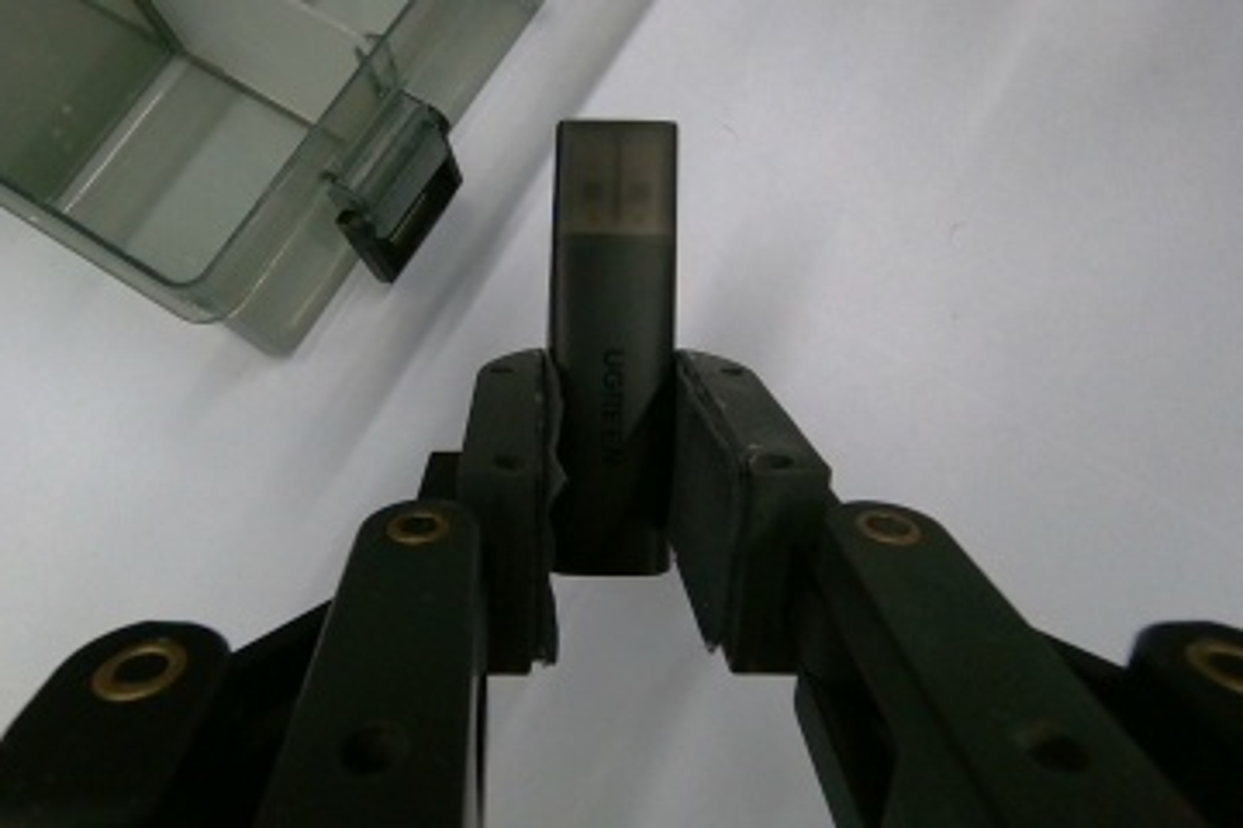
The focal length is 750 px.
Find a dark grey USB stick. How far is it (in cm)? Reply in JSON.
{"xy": [616, 208], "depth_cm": 8.9}
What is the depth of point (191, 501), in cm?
14.6
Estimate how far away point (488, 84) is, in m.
0.165
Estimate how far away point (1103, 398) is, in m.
0.148
